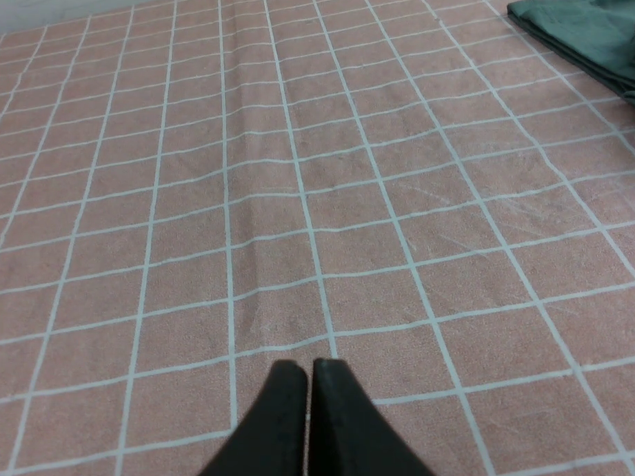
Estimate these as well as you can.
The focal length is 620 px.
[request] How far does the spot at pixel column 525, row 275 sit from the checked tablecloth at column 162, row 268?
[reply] 191 mm
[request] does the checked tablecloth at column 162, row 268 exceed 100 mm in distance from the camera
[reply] Yes
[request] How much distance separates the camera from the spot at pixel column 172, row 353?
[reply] 296 mm
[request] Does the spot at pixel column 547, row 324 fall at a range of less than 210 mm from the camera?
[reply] No
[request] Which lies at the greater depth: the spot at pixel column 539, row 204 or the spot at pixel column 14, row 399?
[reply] The spot at pixel column 539, row 204
